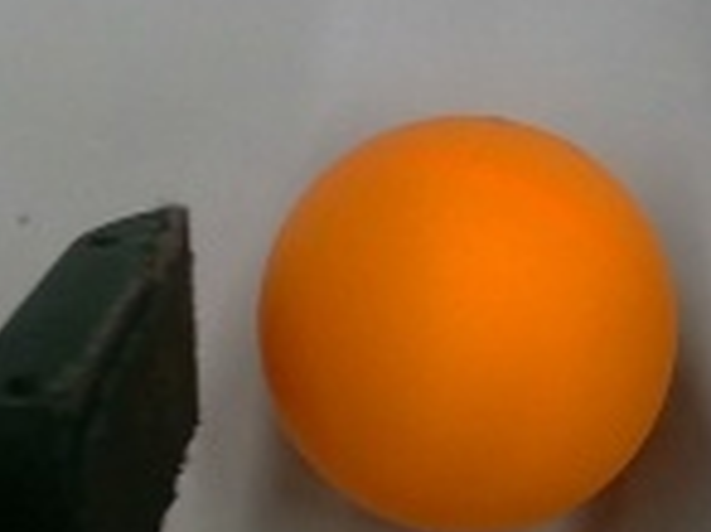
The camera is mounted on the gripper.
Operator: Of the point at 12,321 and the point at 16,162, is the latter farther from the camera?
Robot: Yes
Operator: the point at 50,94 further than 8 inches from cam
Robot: No
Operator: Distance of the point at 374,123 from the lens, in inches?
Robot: 5.3 inches
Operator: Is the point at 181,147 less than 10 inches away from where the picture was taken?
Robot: Yes
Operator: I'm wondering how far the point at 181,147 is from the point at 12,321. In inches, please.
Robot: 2.5 inches
